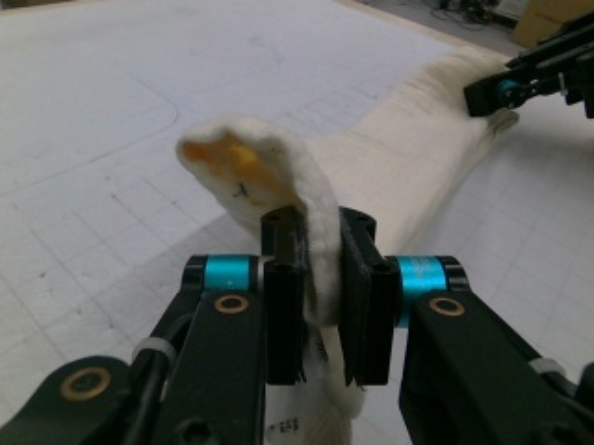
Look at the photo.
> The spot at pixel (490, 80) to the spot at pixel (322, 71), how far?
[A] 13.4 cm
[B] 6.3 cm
[A]
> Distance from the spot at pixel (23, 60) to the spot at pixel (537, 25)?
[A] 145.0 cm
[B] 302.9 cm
[B]
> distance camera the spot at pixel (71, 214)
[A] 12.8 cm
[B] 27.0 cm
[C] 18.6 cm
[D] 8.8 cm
[C]
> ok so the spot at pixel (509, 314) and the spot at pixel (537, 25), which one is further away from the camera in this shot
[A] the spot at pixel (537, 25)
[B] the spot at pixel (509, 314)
[A]
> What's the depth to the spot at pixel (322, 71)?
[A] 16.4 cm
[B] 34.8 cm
[B]
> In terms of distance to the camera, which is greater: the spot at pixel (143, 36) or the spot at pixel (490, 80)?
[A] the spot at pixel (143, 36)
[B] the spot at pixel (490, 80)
[A]
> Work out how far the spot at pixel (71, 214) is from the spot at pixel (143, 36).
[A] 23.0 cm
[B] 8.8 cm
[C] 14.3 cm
[A]
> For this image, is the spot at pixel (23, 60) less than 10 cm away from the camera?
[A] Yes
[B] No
[B]
